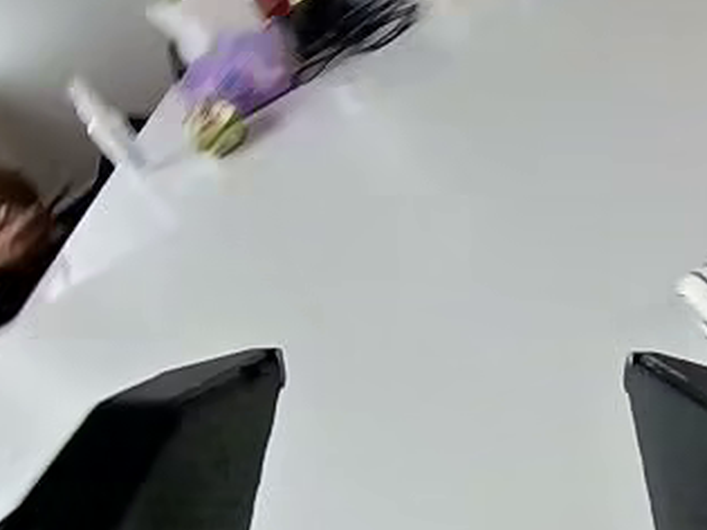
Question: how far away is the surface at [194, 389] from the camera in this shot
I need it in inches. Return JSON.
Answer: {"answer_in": 3.2}

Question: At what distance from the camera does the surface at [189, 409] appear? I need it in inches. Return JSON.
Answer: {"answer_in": 3.0}

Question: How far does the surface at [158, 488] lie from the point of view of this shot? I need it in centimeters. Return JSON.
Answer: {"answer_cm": 6.7}

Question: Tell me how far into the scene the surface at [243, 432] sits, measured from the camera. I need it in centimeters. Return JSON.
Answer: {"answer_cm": 9.1}

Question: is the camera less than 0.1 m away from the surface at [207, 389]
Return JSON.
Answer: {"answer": true}

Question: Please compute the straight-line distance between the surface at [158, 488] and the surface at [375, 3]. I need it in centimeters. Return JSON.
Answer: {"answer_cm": 86.4}

